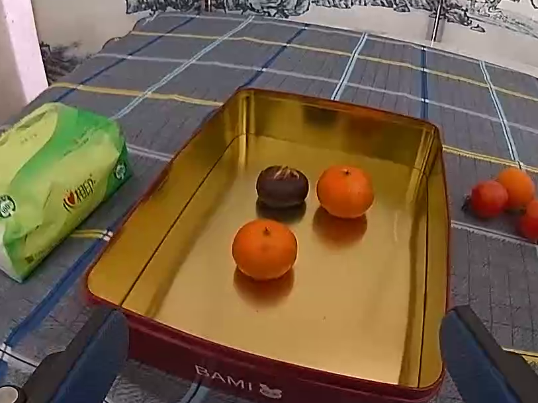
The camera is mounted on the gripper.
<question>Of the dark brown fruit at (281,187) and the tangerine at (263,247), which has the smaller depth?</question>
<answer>the tangerine</answer>
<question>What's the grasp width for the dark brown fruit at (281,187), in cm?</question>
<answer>3.8 cm</answer>
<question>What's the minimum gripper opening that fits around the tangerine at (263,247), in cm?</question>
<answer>3.9 cm</answer>
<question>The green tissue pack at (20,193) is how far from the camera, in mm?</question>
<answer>229 mm</answer>
